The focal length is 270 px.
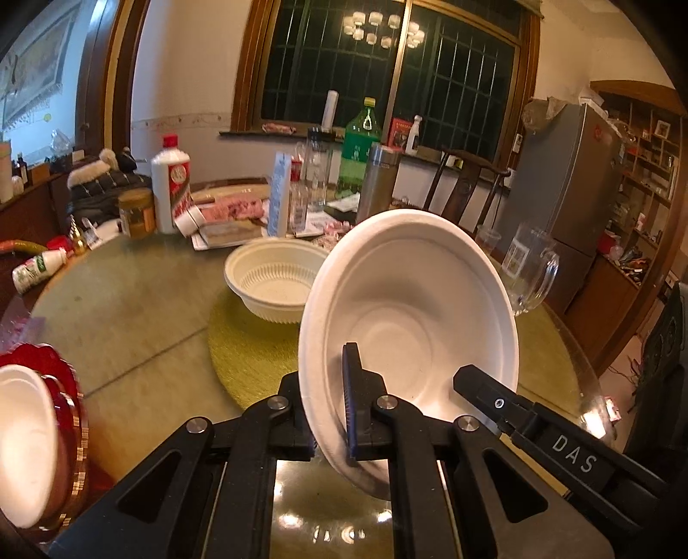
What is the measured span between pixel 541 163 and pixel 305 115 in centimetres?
150.7

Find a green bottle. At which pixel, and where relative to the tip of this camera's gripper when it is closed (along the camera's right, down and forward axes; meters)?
[359,151], offset (0.077, -0.385, 0.518)

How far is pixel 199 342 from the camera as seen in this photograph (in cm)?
28.4

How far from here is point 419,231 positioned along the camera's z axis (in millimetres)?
121

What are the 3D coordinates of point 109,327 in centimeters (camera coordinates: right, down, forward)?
(-29.7, 6.0, 25.9)

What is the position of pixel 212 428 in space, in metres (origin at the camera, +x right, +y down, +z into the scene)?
(-0.037, 0.046, 0.068)

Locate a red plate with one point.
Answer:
(60,370)

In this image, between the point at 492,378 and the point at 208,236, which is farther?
the point at 208,236

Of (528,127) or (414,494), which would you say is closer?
(414,494)

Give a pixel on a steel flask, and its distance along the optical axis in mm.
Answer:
[381,181], 490 mm

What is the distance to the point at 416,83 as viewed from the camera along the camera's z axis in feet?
4.282

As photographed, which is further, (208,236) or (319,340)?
(208,236)

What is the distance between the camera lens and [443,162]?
1311 millimetres

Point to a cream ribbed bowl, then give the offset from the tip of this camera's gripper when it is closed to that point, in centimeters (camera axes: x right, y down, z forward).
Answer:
[275,280], offset (-7.6, -3.7, 23.2)

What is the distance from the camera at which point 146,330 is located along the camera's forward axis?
0.905 ft

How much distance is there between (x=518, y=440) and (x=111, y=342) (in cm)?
39.2

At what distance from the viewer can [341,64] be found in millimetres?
1289

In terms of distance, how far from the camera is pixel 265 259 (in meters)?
0.356

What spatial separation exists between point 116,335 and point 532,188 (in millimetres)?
1880

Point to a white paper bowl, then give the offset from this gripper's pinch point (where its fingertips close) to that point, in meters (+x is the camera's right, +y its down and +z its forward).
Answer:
(409, 310), offset (0.046, -0.018, 0.019)

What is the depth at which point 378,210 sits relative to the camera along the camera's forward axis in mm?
524

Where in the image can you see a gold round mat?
(250, 348)

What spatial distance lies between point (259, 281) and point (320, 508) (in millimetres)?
281
